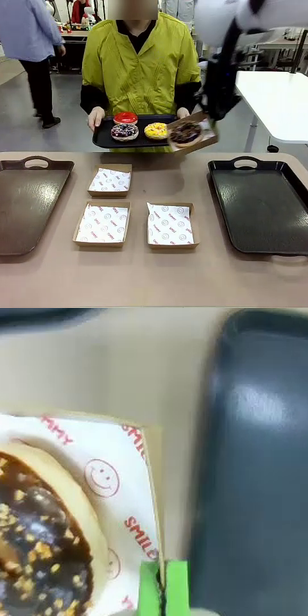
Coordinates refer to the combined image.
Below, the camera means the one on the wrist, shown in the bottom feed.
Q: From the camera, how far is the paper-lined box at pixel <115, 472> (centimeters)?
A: 16
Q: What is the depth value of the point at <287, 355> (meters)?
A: 0.35
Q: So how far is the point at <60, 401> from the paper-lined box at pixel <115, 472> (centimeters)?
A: 23
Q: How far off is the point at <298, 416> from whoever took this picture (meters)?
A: 0.36
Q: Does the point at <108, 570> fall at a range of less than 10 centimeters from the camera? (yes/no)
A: no
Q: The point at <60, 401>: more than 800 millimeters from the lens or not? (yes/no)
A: no
